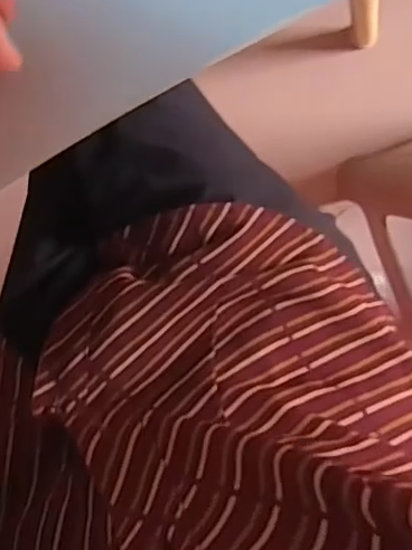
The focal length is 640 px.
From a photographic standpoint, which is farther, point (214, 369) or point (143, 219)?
point (143, 219)

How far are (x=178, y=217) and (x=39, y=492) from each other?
7.46 inches

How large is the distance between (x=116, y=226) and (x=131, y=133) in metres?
0.07

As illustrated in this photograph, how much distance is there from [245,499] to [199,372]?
125 millimetres

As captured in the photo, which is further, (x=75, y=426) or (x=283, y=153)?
(x=283, y=153)

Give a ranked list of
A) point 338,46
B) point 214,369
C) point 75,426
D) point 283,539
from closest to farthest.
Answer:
point 283,539 → point 75,426 → point 214,369 → point 338,46

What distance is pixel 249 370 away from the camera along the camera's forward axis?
1.313 feet

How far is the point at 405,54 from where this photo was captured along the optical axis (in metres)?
1.00

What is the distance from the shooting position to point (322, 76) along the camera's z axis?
1.00 m

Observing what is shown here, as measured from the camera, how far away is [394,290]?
970mm

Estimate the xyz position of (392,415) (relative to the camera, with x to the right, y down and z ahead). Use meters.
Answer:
(0.109, 0.081, 0.403)

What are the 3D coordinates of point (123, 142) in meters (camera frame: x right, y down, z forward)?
(-0.056, -0.091, 0.423)

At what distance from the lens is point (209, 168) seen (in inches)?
17.00

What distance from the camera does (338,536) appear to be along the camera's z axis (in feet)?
0.83

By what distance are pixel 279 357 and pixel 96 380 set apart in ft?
0.37

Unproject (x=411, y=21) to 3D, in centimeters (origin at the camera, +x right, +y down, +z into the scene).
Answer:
(31.5, -39.1, 96.8)

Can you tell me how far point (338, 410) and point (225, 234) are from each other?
0.418 ft

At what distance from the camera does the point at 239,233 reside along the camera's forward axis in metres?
0.43

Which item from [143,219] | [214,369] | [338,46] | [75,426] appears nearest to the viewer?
[75,426]

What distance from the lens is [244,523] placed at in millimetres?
273

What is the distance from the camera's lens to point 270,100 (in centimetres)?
99.3

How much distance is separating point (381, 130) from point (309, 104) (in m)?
0.13

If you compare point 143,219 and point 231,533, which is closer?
point 231,533
